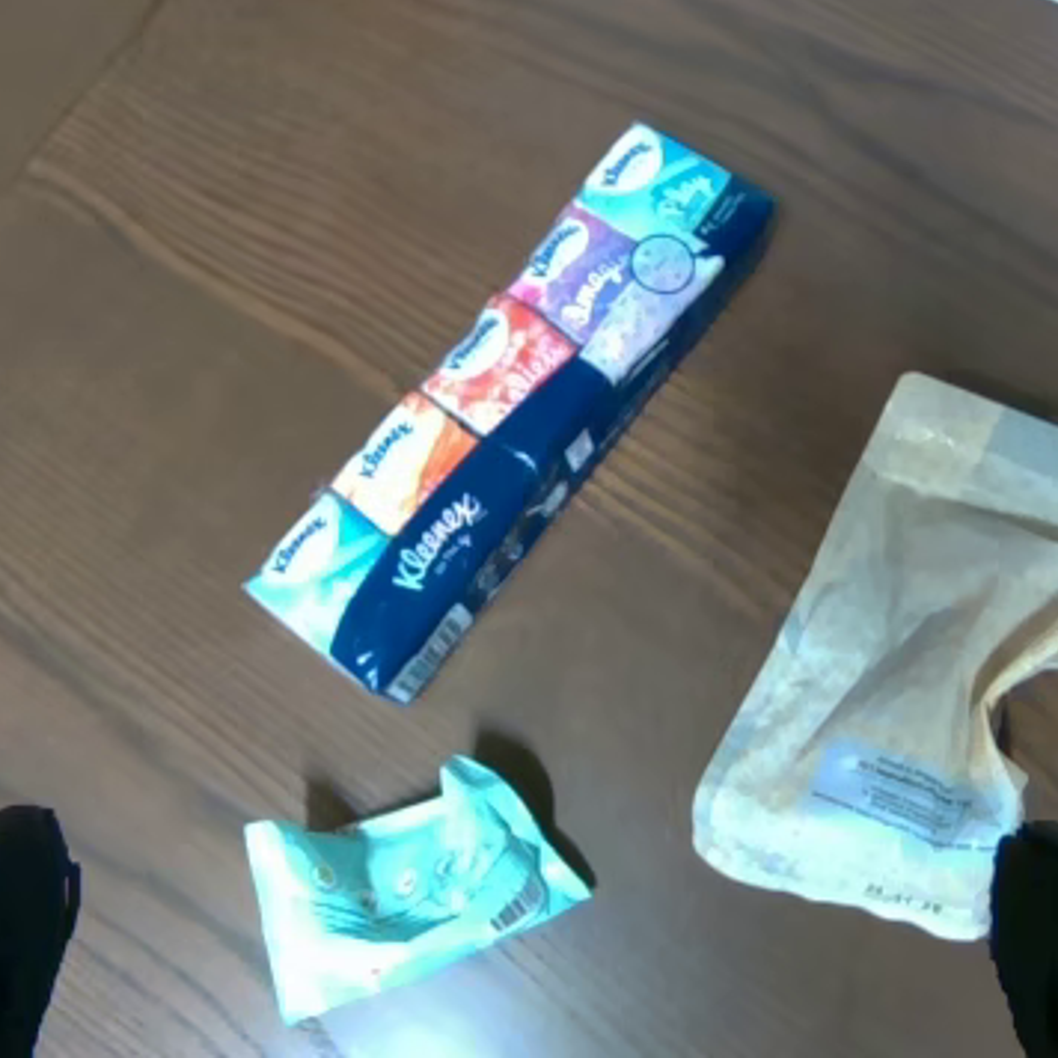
Operator: Could you tell me the width of the blue tissue pack at column 539, row 387? In inches, please. Leave out the unit.
Robot: 3.1
Operator: What's the physical length of the blue tissue pack at column 539, row 387? In inches, please. Leave out the unit.
Robot: 10.4
Operator: What's the length of the vector from the blue tissue pack at column 539, row 387 to the beige pouch at column 1020, row 554? In inches, please. Leave out the unit.
Robot: 7.9
